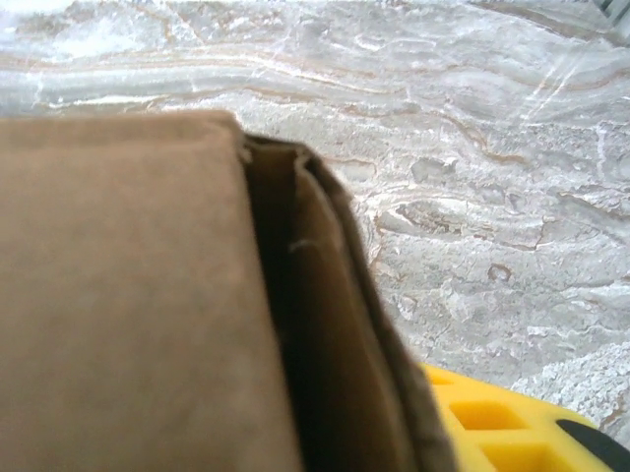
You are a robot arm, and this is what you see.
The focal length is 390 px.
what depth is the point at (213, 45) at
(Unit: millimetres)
286
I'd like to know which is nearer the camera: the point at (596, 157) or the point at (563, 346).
point at (563, 346)
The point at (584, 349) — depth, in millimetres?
207
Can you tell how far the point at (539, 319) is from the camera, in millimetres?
212
